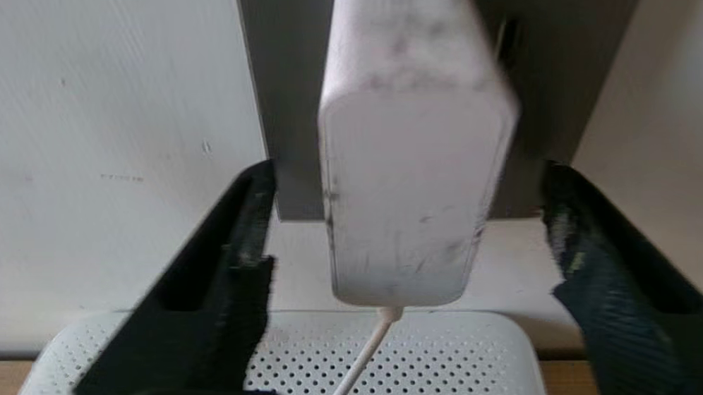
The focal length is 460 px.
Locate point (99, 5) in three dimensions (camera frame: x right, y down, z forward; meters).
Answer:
(-0.060, -0.046, 0.111)

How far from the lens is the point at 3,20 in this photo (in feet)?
0.376

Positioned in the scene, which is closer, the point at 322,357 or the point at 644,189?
the point at 644,189

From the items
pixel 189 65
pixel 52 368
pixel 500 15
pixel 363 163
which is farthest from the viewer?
pixel 52 368

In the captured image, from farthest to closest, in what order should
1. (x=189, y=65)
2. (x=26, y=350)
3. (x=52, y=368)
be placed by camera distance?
(x=26, y=350) > (x=52, y=368) > (x=189, y=65)

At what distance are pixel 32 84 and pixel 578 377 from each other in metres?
0.240

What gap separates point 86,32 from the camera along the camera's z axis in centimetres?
11.6

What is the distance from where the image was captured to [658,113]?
0.124 meters

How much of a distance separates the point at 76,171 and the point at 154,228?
0.031 metres

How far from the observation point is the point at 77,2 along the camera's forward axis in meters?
0.111

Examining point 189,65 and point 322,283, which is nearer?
point 189,65

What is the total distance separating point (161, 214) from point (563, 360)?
197mm

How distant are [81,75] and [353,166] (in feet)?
0.295

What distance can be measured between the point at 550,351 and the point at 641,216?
0.102 m

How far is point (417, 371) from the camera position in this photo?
0.185 meters

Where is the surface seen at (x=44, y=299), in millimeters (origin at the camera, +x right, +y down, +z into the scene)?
(-129, 43, 199)

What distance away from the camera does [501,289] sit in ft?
0.625

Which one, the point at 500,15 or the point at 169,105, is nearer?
the point at 500,15

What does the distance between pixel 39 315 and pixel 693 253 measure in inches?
10.62

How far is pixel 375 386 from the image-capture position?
183 mm

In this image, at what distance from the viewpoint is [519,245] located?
0.169 metres

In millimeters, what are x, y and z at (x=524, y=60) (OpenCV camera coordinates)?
(41, -33, 107)

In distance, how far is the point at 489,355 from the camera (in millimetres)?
187
